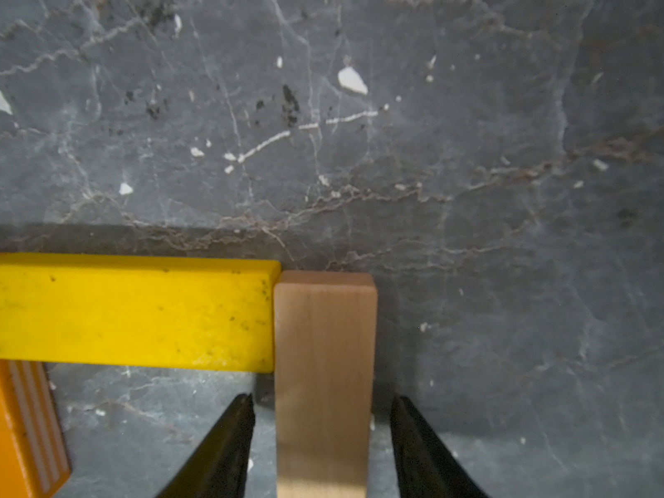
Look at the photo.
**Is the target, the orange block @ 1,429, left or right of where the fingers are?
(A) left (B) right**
A

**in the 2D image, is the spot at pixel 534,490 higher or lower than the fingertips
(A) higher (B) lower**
B

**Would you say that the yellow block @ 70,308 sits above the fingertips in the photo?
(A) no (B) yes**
B

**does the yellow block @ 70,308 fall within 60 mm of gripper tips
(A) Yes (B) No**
B

